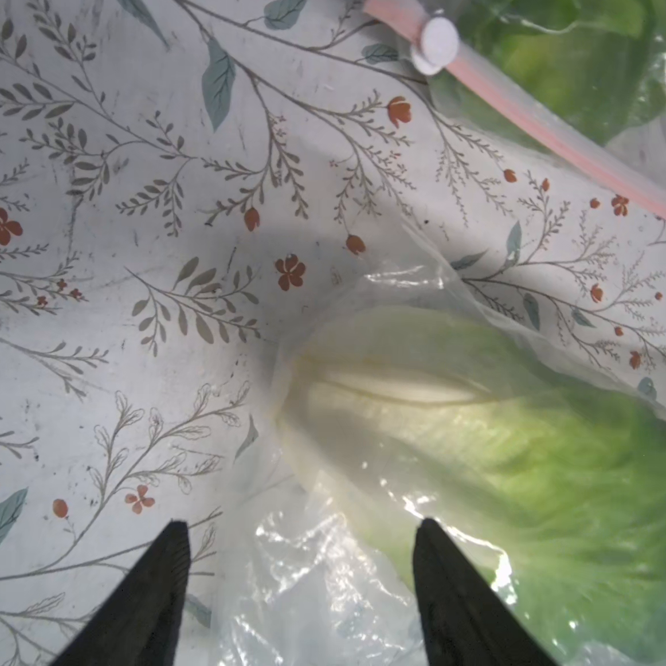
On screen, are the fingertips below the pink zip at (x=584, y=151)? Yes.
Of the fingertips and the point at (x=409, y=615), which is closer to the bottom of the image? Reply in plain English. The point at (x=409, y=615) is nearer the bottom of the image than the fingertips.
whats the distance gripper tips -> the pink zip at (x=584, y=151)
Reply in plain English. Straight-line range from the fingertips to the pink zip at (x=584, y=151): 7.6 in.
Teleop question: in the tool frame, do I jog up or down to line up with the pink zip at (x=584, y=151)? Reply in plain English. For pointing at the pink zip at (x=584, y=151), the required vertical shift in gripper coordinates is up.
